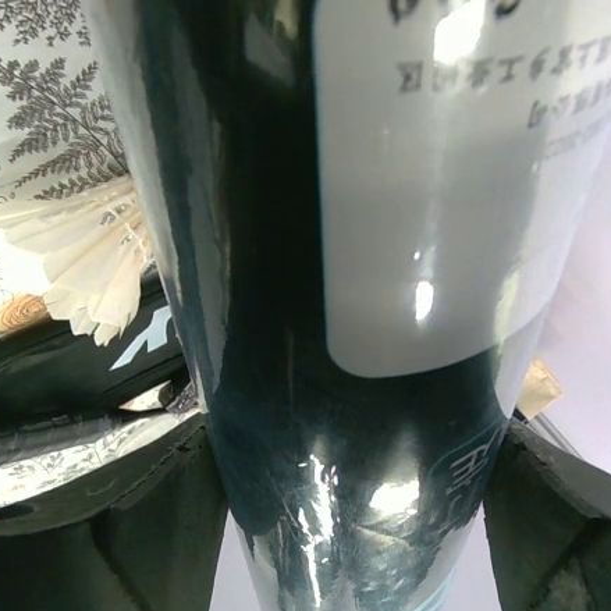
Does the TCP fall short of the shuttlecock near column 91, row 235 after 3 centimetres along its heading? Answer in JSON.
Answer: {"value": true}
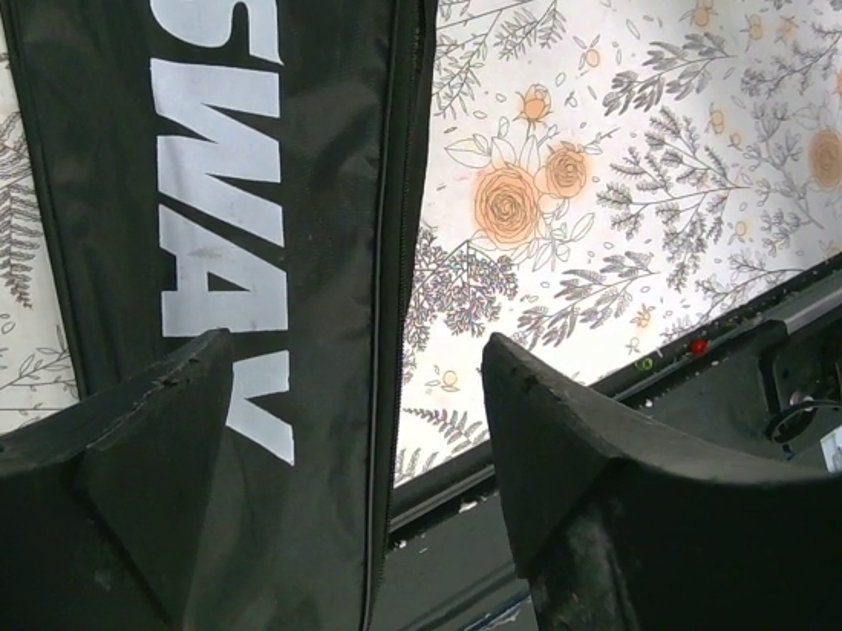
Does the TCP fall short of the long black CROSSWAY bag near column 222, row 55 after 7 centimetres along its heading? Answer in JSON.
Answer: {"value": true}
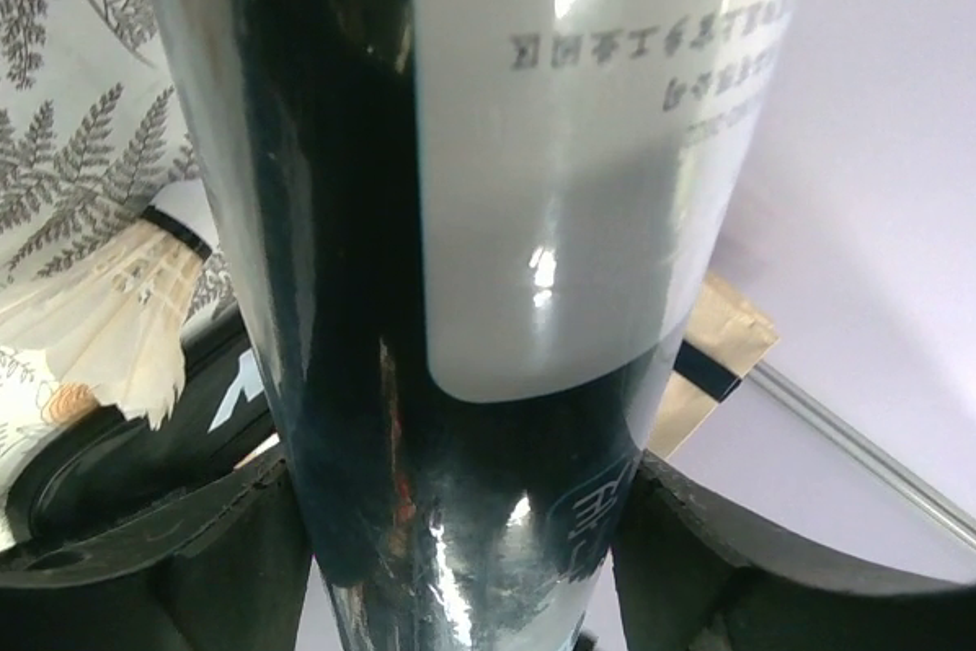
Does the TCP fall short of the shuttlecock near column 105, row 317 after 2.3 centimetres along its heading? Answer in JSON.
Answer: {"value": true}
